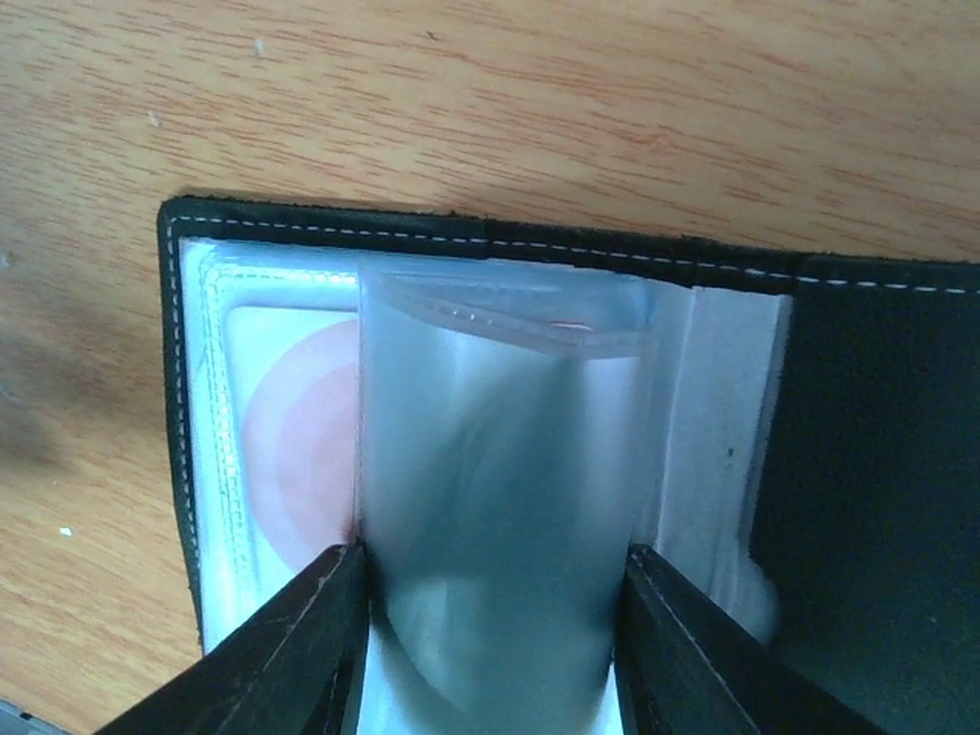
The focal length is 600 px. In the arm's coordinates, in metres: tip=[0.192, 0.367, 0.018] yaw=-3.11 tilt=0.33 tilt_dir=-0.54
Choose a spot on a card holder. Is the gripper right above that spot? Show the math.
Card holder: pixel (501, 401)
Going straight down, the gripper lands at: (489, 576)
Offset right in the image: about 0.004 m
Offset up in the image: about 0.034 m
Image right, in the arm's axes = (cos(yaw), sin(yaw)) = (cos(-3.11), sin(-3.11)) = (-1.000, -0.032)
Image up, in the arm's axes = (-sin(yaw), cos(yaw)) = (0.032, -1.000)
Move = offset right * image right + offset up * image up = 0.004 * (-1.000, -0.032) + 0.034 * (0.032, -1.000) = (-0.003, -0.034) m
New position = tip + move = (0.192, 0.367) + (-0.003, -0.034) = (0.189, 0.333) m
Distance to move = sqrt((-0.003)^2 + (-0.034)^2) = 0.034 m
Lined up (within 0.02 m)? 0.034 >= 0.02, so no
